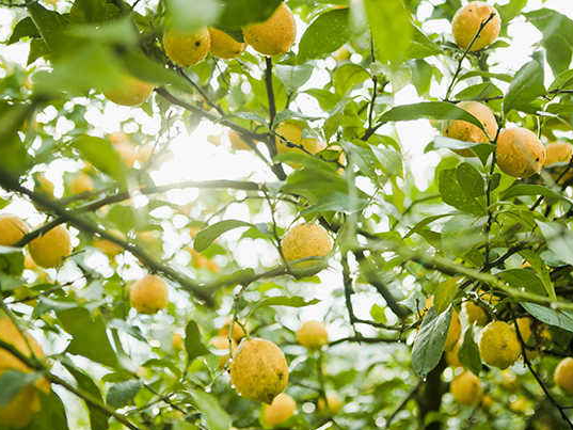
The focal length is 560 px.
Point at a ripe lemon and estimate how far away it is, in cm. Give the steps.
Location: (258, 370)
Edges: (251, 339), (267, 403)
Size in the image = √((267 − 251)² + (403 − 339)²) = 66 px
True size ≈ 7.2 cm
Depth = focal length × true size / size in the image = 560 × 7.2 / 66 = 61.1 cm
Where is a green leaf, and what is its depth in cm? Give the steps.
Location: (430, 340)
Edges: (418, 376), (449, 307)
Size in the image = √((449 − 418)² + (376 − 307)²) = 76 px
True size ≈ 7.9 cm
Depth = focal length × true size / size in the image = 560 × 7.9 / 76 = 58.2 cm
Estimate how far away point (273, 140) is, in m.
0.751
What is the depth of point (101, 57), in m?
0.295
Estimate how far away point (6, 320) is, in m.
0.509
